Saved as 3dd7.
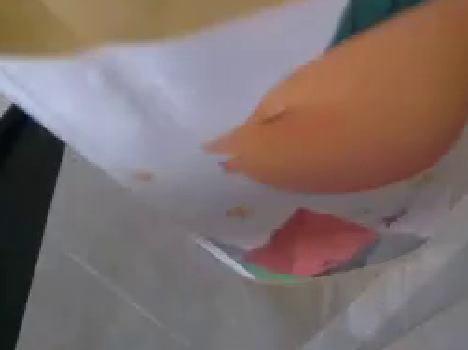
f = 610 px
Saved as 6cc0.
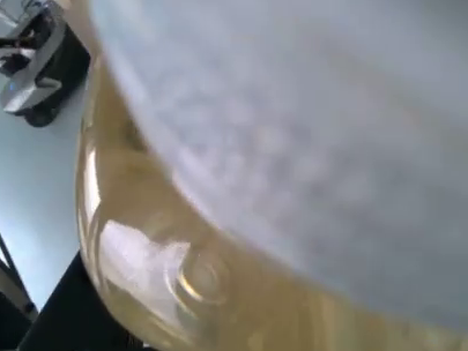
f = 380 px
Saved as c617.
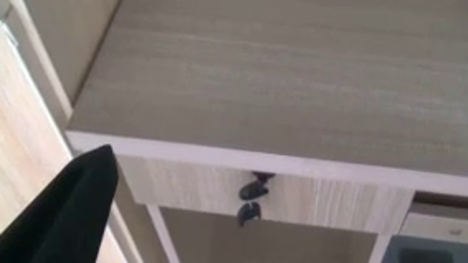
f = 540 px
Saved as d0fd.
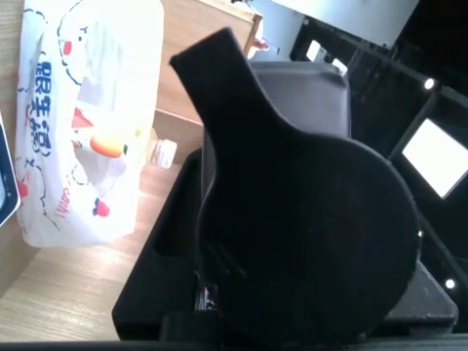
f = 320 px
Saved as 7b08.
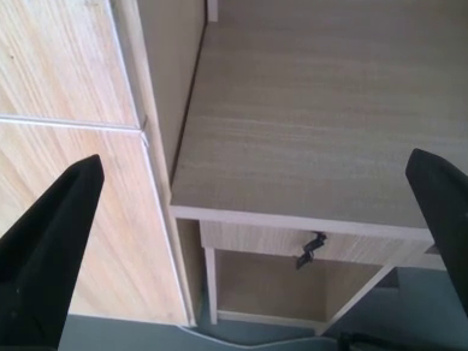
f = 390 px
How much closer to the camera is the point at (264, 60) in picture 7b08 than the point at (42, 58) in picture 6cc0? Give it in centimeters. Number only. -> 113.6
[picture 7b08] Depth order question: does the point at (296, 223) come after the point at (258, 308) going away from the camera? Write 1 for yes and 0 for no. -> 0
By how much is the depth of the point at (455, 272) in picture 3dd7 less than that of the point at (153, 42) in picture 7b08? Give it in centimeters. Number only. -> 17.7
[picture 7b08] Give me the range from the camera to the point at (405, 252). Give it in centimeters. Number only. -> 52.2
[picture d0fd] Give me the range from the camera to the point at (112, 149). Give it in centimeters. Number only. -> 41.7
